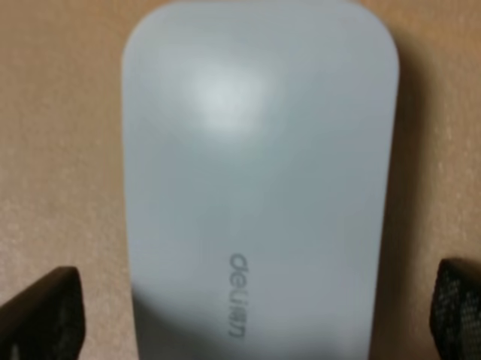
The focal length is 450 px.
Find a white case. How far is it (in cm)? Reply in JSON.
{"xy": [255, 187], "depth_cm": 9.8}
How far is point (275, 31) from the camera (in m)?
0.090
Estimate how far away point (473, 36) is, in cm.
10.1
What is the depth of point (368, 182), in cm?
9.3
